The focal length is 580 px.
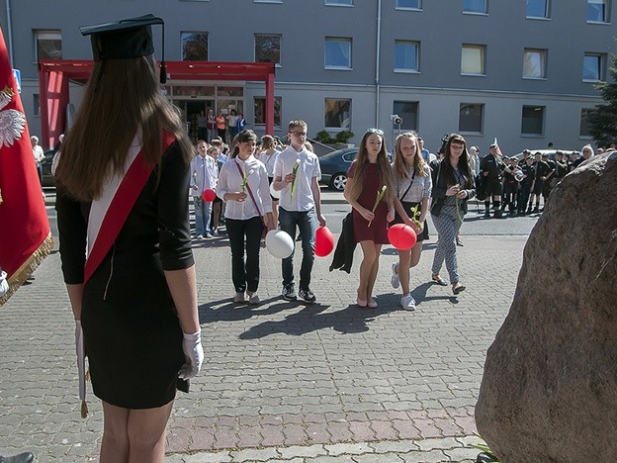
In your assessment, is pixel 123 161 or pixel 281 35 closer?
pixel 123 161

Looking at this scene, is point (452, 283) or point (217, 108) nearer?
point (452, 283)

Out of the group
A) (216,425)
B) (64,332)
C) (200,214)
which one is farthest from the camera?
(200,214)

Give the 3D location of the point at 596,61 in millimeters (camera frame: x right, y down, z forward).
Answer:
(17231, -10135, 34488)

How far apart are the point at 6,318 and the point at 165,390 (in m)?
4.92

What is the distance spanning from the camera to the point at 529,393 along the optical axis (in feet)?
7.96

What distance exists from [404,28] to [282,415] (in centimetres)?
3074

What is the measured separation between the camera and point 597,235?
2.21 metres

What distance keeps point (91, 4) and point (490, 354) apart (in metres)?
32.4

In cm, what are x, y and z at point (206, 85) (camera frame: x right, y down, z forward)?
(-539, -769, 3070)

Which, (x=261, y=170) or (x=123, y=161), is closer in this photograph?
(x=123, y=161)

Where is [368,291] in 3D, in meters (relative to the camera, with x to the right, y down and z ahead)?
(0.69, 0.69, 6.74)

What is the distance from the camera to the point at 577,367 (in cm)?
222

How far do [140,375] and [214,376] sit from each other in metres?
2.42

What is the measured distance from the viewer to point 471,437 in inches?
145

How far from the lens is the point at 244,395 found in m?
4.31

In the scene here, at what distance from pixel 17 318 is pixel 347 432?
439cm

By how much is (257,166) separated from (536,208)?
1434cm

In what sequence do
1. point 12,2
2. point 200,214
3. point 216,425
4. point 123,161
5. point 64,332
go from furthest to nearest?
point 12,2, point 200,214, point 64,332, point 216,425, point 123,161

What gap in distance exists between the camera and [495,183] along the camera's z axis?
15939mm

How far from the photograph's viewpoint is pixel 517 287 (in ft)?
9.11

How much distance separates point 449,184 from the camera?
300 inches

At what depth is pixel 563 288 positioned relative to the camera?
237cm
